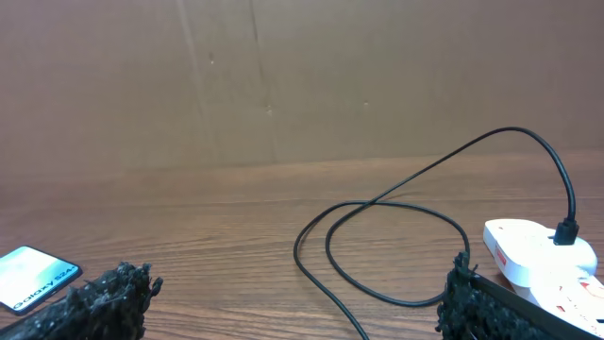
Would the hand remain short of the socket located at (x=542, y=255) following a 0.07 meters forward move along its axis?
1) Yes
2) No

1)

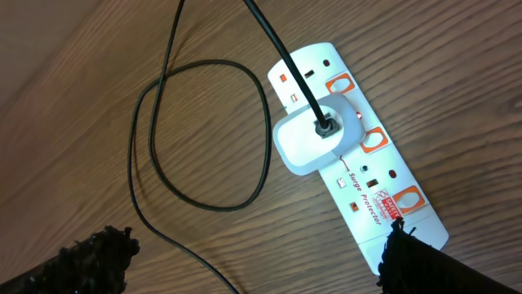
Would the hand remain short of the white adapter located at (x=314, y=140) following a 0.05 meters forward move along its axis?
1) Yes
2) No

1)

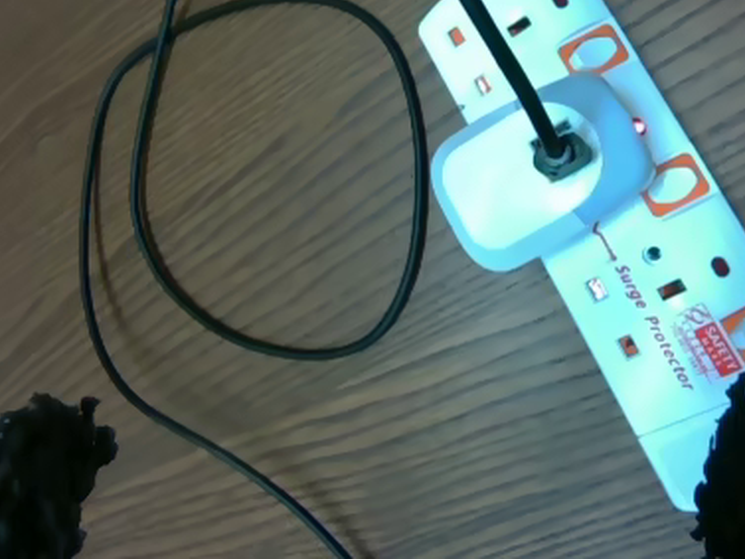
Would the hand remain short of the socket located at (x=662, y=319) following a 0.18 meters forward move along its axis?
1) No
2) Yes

1)

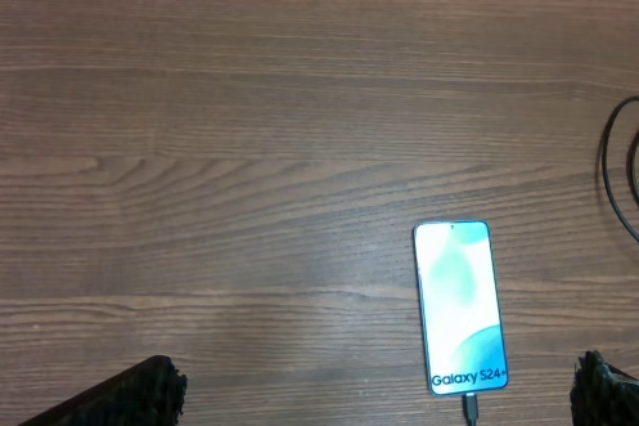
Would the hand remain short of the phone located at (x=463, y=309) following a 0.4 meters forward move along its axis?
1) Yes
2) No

2)

